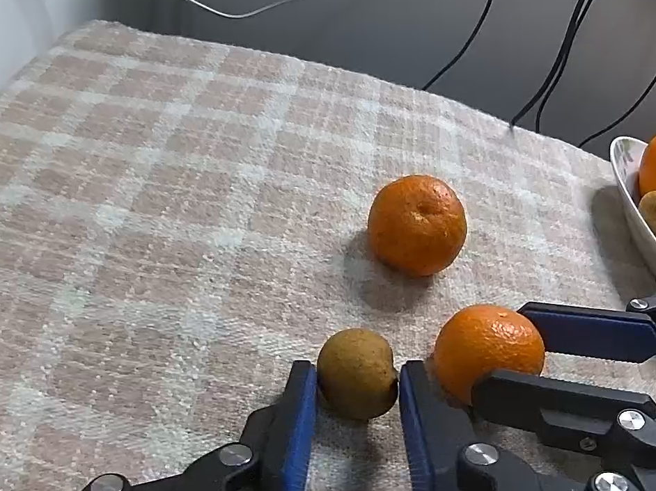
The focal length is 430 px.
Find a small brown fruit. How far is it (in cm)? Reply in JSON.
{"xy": [357, 374], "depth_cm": 11.6}
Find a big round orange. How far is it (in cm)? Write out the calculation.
Location: (415, 220)
Endpoints: (395, 268), (440, 179)
Apparent size = √((440 - 395)² + (268 - 179)²) = 100 px
True size ≈ 3.8 cm
Depth = focal length × true size / apparent size = 430 × 3.8 / 100 = 16.3 cm
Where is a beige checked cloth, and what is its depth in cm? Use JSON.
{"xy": [109, 274], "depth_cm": 13.0}
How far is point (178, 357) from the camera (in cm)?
12.1
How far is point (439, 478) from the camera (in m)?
0.074
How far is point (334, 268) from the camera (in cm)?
16.1
